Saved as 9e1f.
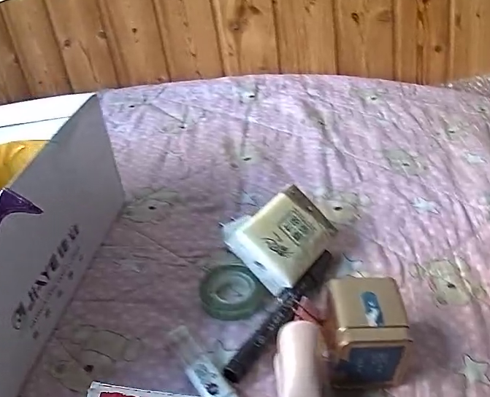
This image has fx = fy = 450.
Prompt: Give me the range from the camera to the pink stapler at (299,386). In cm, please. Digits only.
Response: 22.6

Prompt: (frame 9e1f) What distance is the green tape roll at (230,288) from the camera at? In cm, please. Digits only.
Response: 32.7

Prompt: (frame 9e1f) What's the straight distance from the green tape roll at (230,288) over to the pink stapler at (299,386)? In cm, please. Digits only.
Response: 11.4

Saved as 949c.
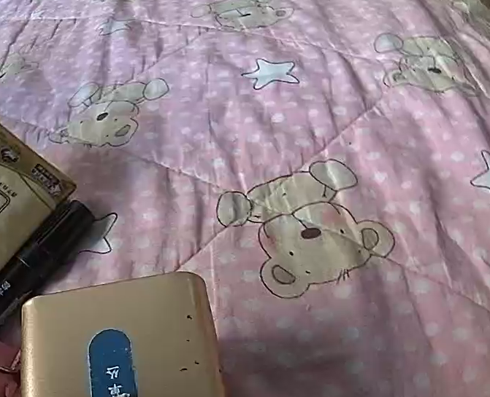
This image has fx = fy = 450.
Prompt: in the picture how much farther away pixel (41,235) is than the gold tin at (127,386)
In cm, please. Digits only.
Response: 7.8

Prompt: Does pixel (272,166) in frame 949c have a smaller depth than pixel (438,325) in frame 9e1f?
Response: Yes.

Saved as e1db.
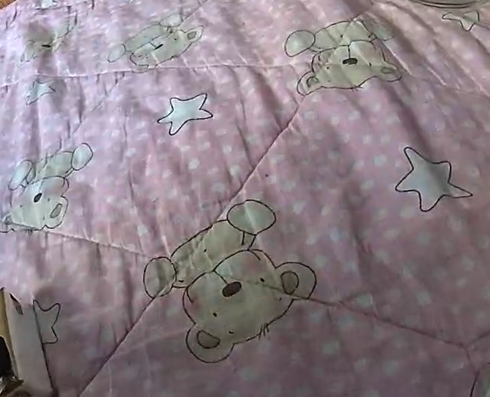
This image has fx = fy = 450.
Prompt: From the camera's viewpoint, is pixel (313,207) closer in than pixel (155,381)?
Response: No.

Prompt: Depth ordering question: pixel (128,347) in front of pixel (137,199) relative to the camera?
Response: Yes.

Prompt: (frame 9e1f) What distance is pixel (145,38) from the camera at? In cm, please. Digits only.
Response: 69.7

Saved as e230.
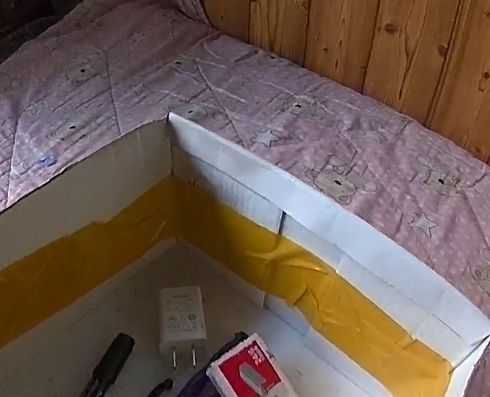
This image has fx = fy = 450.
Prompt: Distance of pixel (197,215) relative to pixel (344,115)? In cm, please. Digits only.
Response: 27.7

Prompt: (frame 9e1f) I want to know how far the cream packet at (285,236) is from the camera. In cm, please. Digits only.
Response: 32.1

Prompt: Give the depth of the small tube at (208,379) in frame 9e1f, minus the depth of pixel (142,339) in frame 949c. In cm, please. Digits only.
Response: 16.6

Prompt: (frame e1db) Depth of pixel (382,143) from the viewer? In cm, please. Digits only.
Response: 18.1

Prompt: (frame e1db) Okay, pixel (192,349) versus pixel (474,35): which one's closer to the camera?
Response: pixel (192,349)

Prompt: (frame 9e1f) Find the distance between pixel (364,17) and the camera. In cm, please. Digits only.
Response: 64.0

